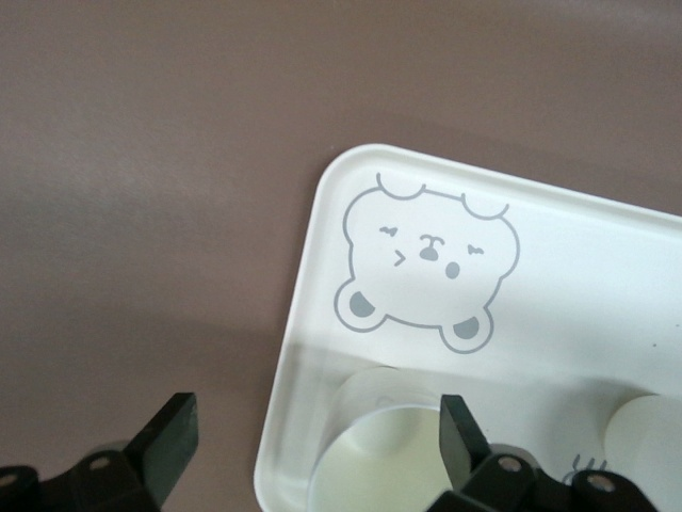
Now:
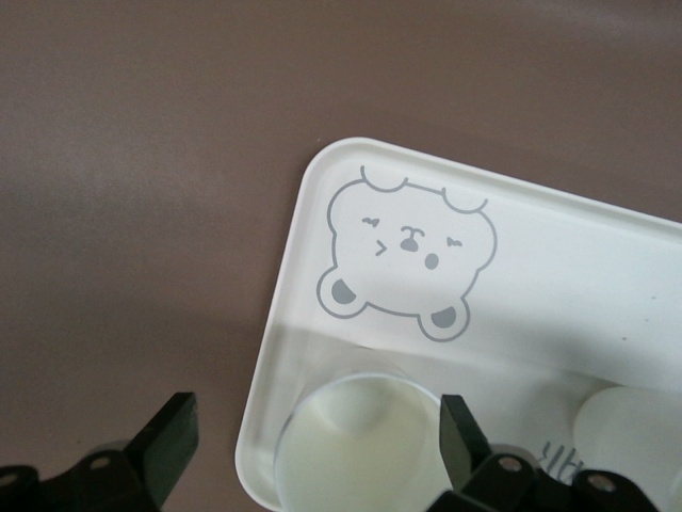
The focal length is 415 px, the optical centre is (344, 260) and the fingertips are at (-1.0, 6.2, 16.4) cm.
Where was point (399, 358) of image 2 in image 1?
[420, 372]
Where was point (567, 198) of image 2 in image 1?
[592, 201]
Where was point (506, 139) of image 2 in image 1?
[526, 140]
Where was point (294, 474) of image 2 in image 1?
[320, 495]
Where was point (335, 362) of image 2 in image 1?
[355, 377]
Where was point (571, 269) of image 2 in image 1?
[598, 274]
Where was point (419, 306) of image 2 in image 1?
[440, 317]
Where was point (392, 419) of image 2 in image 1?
[419, 440]
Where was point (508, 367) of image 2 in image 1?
[534, 378]
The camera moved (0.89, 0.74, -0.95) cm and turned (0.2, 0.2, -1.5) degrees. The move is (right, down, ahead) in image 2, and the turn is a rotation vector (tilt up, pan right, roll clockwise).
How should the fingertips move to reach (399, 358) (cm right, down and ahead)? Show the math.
Match in image 1: (420, 372)
Lens distortion: small
Without the rotation = (420, 372) rotated by (-0.2, -0.2, 1.5) degrees = (416, 375)
Disparity in x = 416 - 399 = 17 px
Pixels from centre = 416 - 344 = 72 px
Depth = (focal length · move right - pixels from centre · move ahead) / disparity = (415 · 0.89 - 72 · (-0.95)) / 17 = (369.35 - (-68.4)) / 17 = 437.75 / 17 = 25.8 cm
Right of the camera = (x - centre x) · depth / focal length = (399 - 344) · 25.8 / 415 = 3.4 cm
Down from the camera = (y - centre y) · depth / focal length = (358 - 260) · 25.8 / 415 = 6.1 cm
Offset = (right, down, depth) - fingertips = (3.4, 6.1, 25.8) - (-1.0, 6.2, 16.4) = (4.4, -0.1, 9.4) cm
Between the fingers? no
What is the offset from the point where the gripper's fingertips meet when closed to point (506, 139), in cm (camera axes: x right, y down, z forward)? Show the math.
Match in image 1: (526, 140)
Lens distortion: small
Without the rotation = (526, 140) rotated by (-0.2, -0.2, 1.5) degrees = (527, 147)
Disparity in x = 527 - 506 = 21 px
Pixels from centre = 527 - 344 = 183 px
Depth = (focal length · move right - pixels from centre · move ahead) / disparity = (415 · 0.89 - 183 · (-0.95)) / 21 = (369.35 - (-173.85)) / 21 = 543.2 / 21 = 25.9 cm
Right of the camera = (x - centre x) · depth / focal length = (506 - 344) · 25.9 / 415 = 10.1 cm
Down from the camera = (y - centre y) · depth / focal length = (139 - 260) · 25.9 / 415 = -7.6 cm
Offset = (right, down, depth) - fingertips = (10.1, -7.6, 25.9) - (-1.0, 6.2, 16.4) = (11.1, -13.8, 9.5) cm
Between the fingers? no
